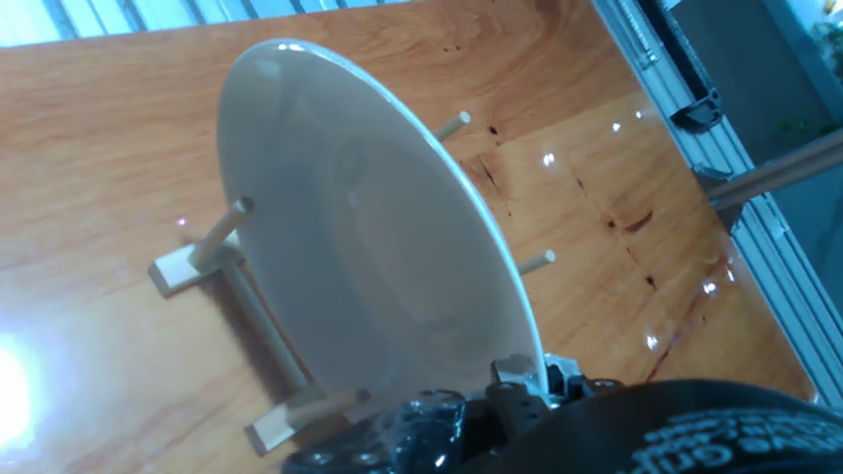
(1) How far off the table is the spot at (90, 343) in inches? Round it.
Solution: 0 inches
